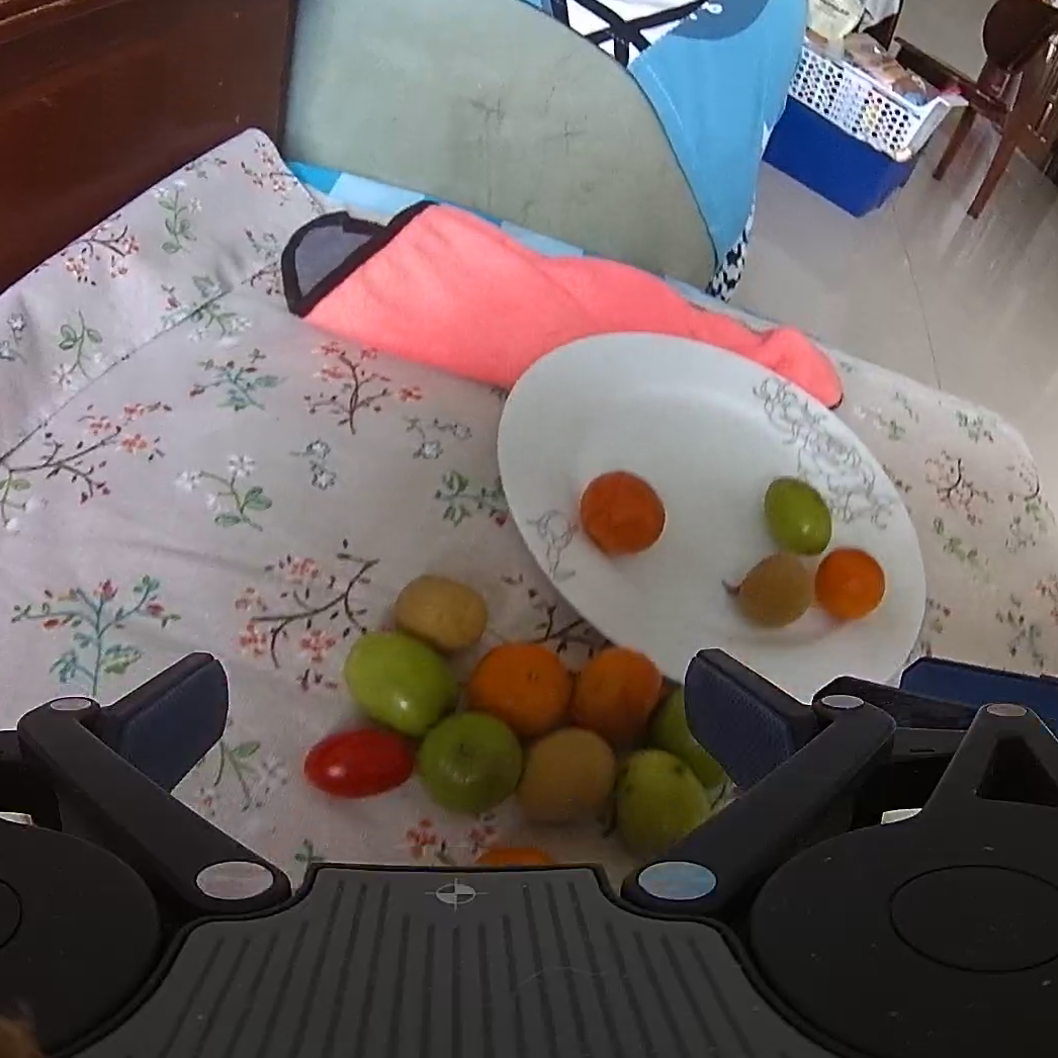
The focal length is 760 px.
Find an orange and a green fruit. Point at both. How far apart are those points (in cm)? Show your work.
Orange: pixel (521, 686), depth ≈ 21.8 cm
Green fruit: pixel (398, 681), depth ≈ 21.3 cm
Gap across the image ≈ 3.6 cm
Depth gap = 21.8 - 21.3 = 0.5 cm
Straight-line distance = √(gap across the image² + depth gap²) = √(3.6² + 0.5²) = 3.6 cm
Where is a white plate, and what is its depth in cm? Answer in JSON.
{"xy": [690, 416], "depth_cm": 35.0}
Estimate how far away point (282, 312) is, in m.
0.36
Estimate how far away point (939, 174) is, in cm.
214.3
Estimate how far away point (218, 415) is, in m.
0.30
